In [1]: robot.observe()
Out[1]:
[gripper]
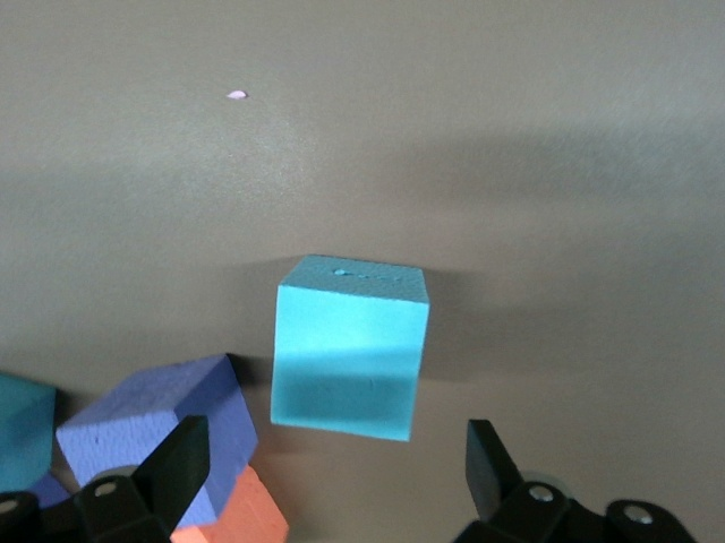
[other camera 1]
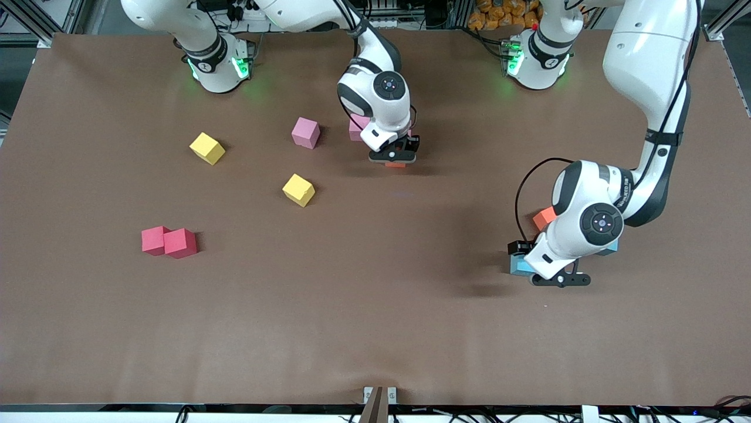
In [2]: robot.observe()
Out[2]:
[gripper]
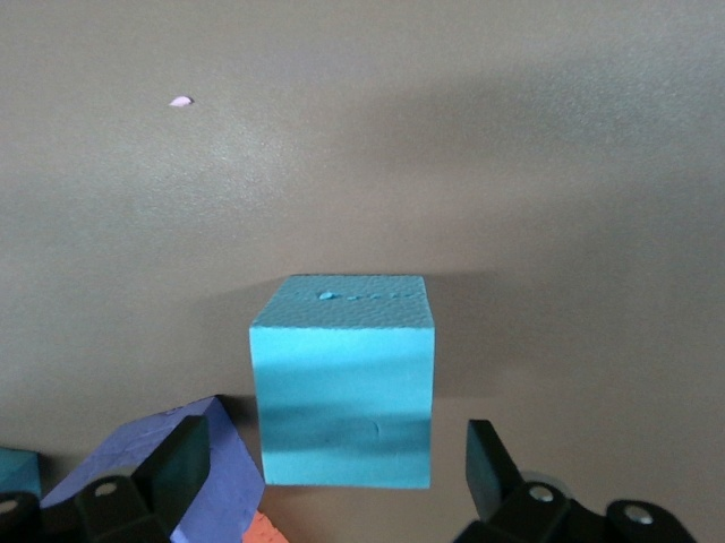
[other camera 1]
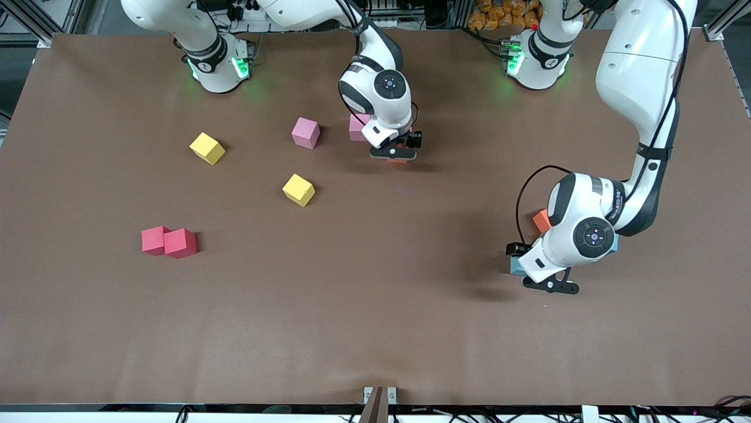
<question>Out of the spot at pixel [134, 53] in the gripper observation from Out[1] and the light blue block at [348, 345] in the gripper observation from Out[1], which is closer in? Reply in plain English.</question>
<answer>The light blue block at [348, 345] in the gripper observation from Out[1] is closest.</answer>
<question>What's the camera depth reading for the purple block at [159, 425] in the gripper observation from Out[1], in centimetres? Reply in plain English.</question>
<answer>It's 19.1 centimetres away.</answer>
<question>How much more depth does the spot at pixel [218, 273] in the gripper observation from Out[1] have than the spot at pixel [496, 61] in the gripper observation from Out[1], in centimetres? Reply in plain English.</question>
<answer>3.4 centimetres more distance.</answer>
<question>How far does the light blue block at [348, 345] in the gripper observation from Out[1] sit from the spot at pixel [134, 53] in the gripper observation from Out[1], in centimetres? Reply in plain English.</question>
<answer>About 17.3 centimetres.</answer>
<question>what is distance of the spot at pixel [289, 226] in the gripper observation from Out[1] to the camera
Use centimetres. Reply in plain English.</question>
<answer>Its depth is about 22.4 centimetres.</answer>
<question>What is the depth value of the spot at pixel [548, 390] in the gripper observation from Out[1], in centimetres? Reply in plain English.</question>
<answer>The camera is 23.7 centimetres from the spot at pixel [548, 390] in the gripper observation from Out[1].</answer>
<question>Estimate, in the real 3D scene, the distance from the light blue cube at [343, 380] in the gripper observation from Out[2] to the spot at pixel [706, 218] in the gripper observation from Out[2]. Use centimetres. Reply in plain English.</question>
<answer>Around 16.3 centimetres.</answer>
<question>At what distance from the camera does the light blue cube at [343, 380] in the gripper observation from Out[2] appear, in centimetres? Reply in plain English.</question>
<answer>About 14.5 centimetres from the camera.</answer>
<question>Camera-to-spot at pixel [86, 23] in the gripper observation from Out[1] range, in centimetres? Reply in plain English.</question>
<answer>Depth: 20.6 centimetres.</answer>
